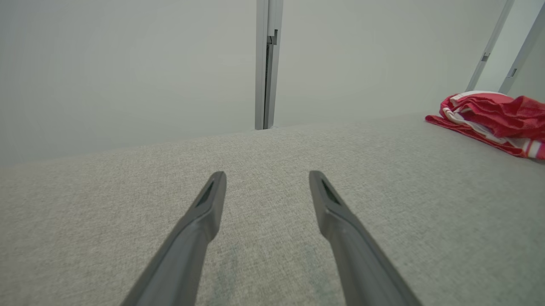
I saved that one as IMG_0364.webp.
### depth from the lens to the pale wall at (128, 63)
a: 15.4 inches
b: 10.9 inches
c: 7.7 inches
a

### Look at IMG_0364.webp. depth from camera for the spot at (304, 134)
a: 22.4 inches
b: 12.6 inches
b

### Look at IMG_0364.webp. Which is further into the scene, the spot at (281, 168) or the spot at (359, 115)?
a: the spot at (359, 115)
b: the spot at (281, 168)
a

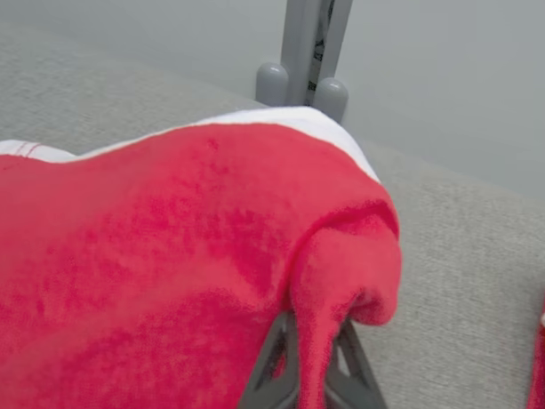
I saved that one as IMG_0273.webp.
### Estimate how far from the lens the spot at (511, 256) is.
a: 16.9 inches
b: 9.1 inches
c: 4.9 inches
b

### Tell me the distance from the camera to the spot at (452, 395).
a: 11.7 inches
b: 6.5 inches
b

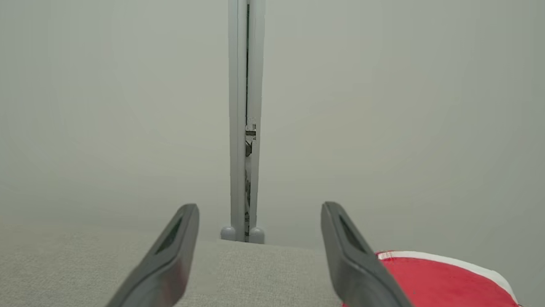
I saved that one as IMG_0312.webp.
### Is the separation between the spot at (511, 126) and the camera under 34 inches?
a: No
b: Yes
b

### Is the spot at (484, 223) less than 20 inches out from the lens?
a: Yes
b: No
b

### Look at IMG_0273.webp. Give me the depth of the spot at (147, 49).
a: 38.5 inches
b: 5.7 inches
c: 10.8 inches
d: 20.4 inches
d

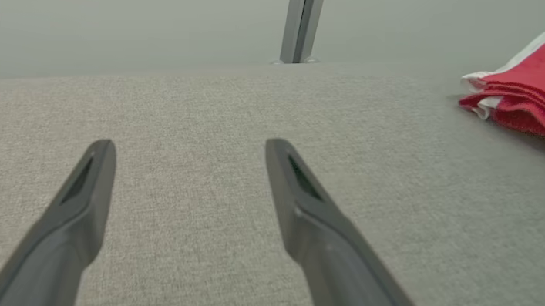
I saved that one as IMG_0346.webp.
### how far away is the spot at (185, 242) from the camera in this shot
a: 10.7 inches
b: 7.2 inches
b

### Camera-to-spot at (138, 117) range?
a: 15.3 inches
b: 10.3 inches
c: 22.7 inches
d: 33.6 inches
b

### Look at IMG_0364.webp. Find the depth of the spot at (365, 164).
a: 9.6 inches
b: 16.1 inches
a

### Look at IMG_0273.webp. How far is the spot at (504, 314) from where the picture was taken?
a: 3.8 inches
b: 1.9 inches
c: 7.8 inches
c

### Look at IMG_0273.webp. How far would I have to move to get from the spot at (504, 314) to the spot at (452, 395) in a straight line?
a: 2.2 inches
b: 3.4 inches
a

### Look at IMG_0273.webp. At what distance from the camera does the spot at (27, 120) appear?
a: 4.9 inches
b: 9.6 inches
b

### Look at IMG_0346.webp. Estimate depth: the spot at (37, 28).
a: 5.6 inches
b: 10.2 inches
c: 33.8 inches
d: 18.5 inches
d

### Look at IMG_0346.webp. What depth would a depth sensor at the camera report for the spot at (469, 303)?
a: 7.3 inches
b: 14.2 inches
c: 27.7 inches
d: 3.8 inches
a

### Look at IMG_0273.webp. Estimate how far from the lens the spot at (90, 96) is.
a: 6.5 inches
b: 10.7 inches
b

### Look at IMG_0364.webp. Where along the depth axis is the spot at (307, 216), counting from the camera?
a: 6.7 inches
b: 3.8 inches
a

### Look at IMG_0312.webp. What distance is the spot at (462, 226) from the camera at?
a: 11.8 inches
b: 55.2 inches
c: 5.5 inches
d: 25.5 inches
d

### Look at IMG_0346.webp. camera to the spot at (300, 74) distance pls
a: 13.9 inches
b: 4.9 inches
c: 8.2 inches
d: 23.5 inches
a

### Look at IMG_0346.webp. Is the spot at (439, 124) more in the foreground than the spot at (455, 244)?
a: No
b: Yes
a

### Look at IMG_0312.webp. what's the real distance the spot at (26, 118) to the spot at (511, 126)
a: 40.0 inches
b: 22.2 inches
a

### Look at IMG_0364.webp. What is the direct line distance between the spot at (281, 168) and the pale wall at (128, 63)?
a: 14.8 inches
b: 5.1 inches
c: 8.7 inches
a

